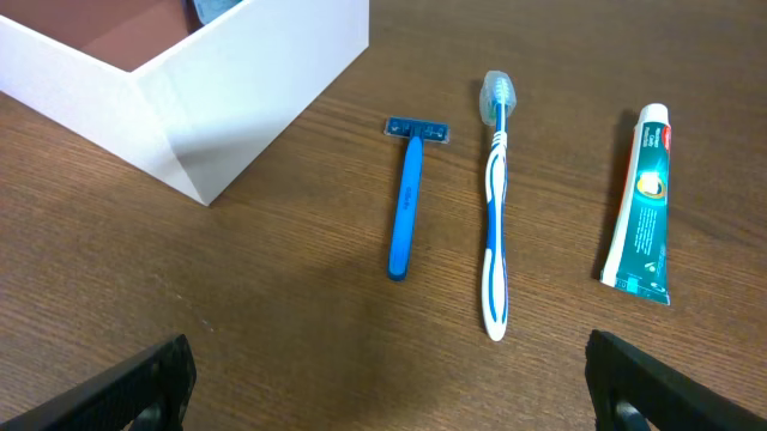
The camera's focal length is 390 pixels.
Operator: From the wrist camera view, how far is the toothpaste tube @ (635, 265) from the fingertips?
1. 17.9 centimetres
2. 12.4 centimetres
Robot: 1
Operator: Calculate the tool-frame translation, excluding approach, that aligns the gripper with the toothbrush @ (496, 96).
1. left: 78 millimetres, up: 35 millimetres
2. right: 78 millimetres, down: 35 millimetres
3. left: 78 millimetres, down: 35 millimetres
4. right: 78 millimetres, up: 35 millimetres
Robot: 4
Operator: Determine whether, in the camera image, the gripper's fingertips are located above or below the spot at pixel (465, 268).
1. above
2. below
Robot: 2
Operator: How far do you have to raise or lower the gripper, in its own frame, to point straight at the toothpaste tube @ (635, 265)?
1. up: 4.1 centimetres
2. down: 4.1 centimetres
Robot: 2
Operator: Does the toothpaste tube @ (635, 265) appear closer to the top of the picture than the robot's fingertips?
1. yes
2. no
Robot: 1
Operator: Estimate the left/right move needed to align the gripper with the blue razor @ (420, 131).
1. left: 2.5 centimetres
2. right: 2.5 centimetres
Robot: 2
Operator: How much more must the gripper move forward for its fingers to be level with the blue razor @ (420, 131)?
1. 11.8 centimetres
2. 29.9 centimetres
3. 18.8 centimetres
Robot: 3
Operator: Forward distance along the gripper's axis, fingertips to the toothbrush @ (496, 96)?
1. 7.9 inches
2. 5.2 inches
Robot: 1
